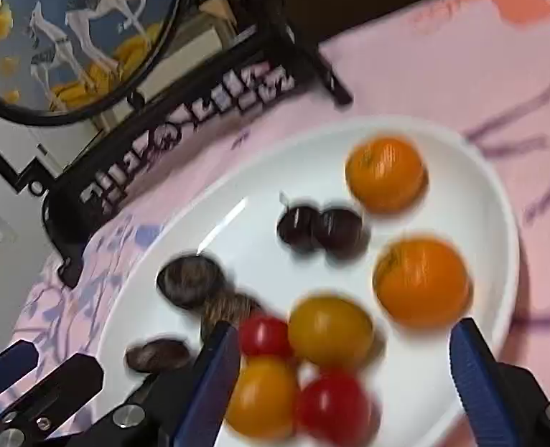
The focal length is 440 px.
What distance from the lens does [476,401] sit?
8.8cm

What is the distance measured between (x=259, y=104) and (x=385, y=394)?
1.223ft

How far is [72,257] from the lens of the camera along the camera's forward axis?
1.658 ft

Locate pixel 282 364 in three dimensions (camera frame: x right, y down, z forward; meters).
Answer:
(0.002, 0.060, 0.180)

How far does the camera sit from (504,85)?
10.85 inches

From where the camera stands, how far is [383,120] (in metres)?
0.266

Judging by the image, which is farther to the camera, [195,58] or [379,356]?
[195,58]

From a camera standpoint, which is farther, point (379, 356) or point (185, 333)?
point (185, 333)

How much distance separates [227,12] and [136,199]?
2.603 ft

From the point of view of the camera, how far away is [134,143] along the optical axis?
0.488 metres

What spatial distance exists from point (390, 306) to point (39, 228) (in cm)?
140.8

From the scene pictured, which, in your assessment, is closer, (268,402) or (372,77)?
(268,402)

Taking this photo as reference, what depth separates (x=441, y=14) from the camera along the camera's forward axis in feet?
1.379

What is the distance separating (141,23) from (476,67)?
0.329m

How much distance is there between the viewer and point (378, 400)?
0.173m

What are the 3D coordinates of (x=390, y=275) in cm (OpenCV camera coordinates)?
(4.6, 2.1, 17.1)

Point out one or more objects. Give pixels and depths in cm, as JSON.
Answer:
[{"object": "plate", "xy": [426, 394], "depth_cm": 15.9}, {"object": "tomato", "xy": [331, 405], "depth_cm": 15.4}]

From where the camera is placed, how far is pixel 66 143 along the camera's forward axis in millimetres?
1423
